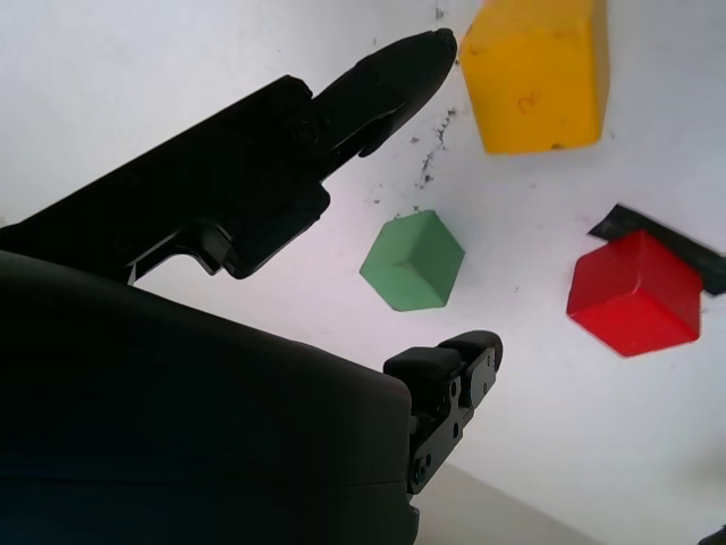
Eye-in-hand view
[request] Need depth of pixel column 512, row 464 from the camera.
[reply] Approx. 61.2 cm
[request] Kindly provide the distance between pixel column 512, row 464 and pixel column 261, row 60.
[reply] Approx. 58.3 cm
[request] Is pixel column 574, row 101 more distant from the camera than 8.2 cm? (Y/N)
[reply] Y
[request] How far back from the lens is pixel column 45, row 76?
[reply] Approx. 37.6 cm
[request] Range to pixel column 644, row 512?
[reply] Approx. 55.1 cm
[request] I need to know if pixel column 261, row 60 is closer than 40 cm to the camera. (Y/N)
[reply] Y
